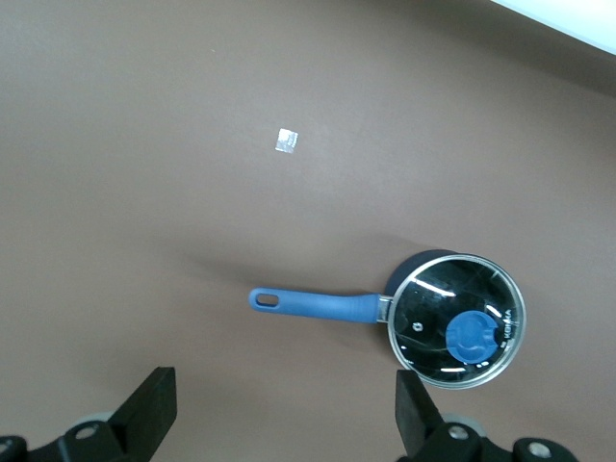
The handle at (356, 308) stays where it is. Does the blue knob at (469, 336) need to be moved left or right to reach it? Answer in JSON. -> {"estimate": "left"}
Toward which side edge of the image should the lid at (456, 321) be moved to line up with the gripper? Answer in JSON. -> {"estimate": "left"}
